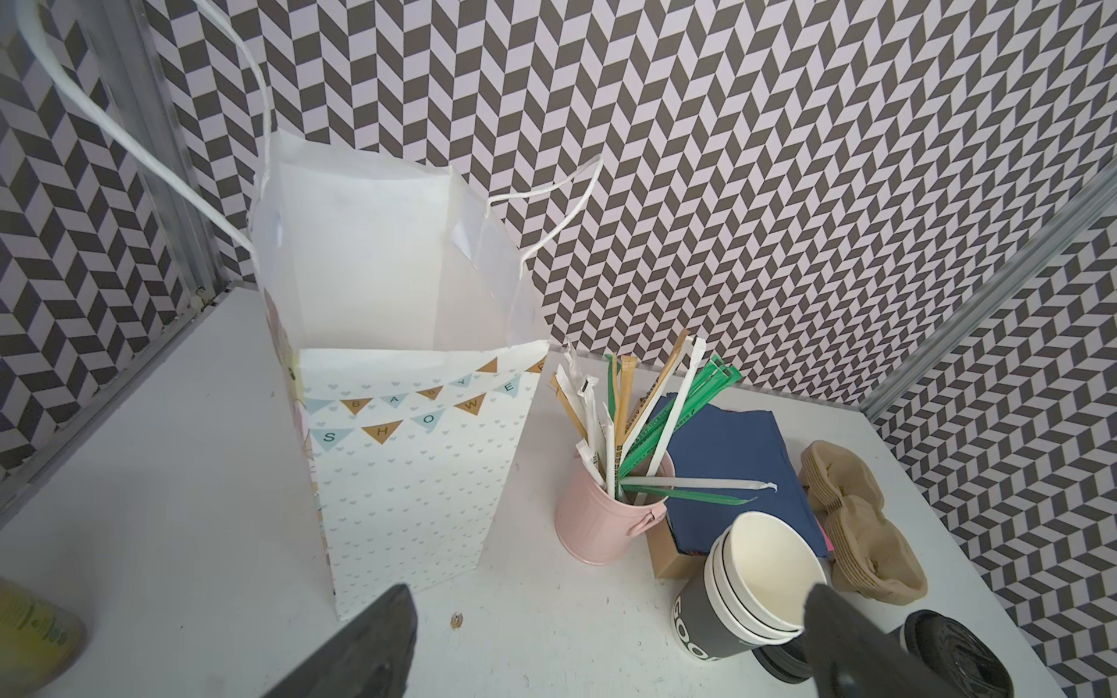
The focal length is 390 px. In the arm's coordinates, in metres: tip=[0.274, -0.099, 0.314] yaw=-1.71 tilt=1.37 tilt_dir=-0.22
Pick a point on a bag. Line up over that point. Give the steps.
Bag: pixel (394, 363)
Spot straight below the gripper: below the picture
Offset right in the picture ≈ -0.080 m
Offset up in the picture ≈ 0.093 m
Picture right, in the arm's axes = (cos(yaw), sin(yaw)) = (cos(-1.71), sin(-1.71)) = (-0.139, -0.990)
Picture up, in the arm's axes = (-sin(yaw), cos(yaw)) = (0.990, -0.139)
Move = offset right × picture right + offset up × picture up = -0.080 × (-0.139, -0.990) + 0.093 × (0.990, -0.139) = (0.103, 0.066) m
New position = tip + move = (0.274, -0.099) + (0.103, 0.066) = (0.377, -0.033) m
Length of the move = √(0.103² + 0.066²) = 0.122 m
Lined up before moving (within 0.02 m)? 0.122 ≥ 0.02, so no
